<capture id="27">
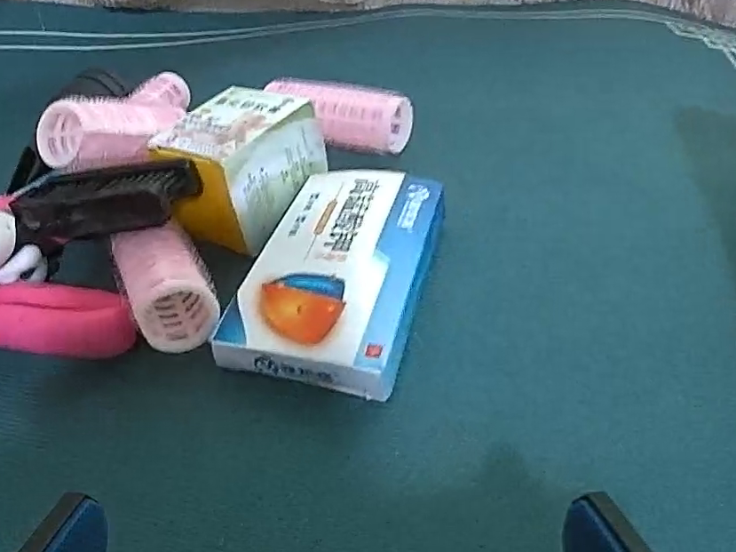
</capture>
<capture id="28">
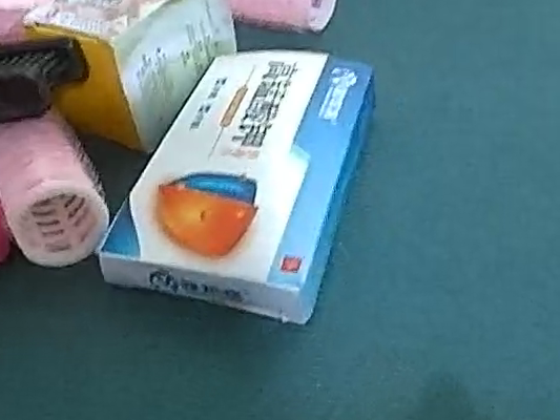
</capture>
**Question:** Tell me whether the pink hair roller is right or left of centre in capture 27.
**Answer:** Left

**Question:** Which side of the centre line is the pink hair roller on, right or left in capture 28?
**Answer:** Left

